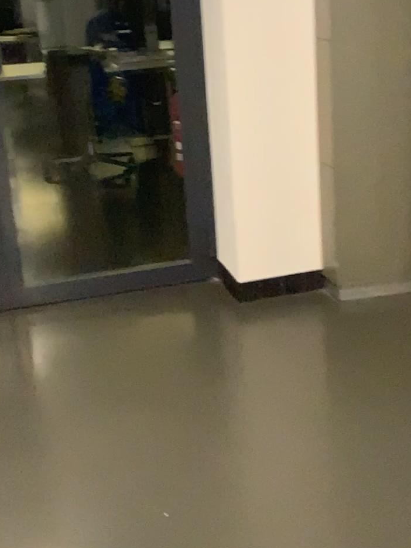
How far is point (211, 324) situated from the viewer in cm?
374

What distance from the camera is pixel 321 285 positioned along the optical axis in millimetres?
4020

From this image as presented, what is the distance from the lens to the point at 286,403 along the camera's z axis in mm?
3058

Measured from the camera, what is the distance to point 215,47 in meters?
3.64

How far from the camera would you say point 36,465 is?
2798 mm

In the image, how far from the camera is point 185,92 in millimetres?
3952

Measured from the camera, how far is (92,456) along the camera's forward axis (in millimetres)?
2824

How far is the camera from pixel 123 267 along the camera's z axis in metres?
4.26

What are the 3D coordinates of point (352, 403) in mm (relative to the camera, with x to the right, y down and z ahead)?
(474, 418, 3028)

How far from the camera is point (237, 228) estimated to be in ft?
12.8

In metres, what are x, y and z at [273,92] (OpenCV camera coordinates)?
(0.28, -0.74, 3.75)

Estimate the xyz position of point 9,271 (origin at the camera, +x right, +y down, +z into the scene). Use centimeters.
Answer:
(-85, -1, 404)
